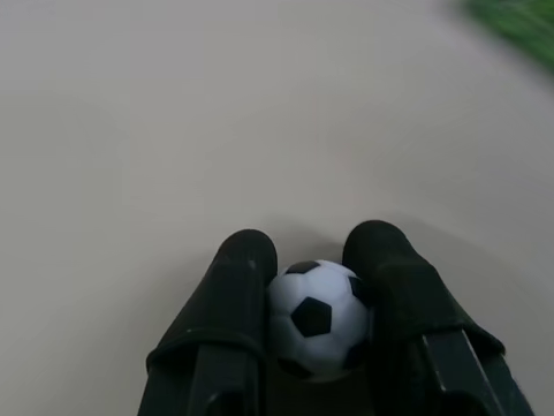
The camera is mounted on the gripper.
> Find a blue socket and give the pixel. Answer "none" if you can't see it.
none
> What's the distance to pixel (361, 328) from the camera position?
I'd estimate 7.3 centimetres.
> How far is the soccer ball from me, looking through this camera? Answer "none" if you can't see it.
I'd say 7.3 centimetres.
